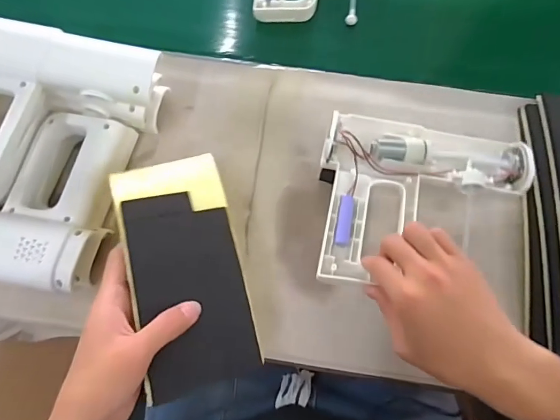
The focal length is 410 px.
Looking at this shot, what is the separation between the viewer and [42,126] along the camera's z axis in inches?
16.99

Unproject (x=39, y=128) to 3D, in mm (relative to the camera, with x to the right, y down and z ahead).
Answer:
(-262, -90, 434)

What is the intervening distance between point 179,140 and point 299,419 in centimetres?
36.0

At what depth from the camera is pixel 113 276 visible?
0.34 m

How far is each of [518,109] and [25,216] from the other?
57.3cm

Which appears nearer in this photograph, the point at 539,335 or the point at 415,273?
the point at 415,273

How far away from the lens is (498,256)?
46.8 centimetres

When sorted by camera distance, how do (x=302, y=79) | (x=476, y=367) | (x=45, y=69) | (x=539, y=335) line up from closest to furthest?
(x=476, y=367)
(x=45, y=69)
(x=539, y=335)
(x=302, y=79)

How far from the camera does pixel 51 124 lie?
43.5 cm

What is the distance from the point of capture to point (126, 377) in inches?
12.32

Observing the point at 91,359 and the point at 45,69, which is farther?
the point at 45,69

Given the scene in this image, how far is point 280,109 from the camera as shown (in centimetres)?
50.6

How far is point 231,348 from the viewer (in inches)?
17.38

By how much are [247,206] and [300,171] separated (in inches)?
2.98

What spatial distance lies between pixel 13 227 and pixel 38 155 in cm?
8.0

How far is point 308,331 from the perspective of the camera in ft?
1.46

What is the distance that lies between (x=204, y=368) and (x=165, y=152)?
238 mm

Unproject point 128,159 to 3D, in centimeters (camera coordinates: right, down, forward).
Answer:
(-18.0, -6.1, 48.1)

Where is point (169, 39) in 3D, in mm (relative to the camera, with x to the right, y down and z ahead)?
(-305, -473, 1083)

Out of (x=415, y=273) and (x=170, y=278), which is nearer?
(x=415, y=273)

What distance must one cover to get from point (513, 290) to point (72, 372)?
42.5 centimetres

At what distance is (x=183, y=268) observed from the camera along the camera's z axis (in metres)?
0.43

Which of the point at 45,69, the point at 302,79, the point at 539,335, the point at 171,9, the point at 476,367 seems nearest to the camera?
the point at 476,367
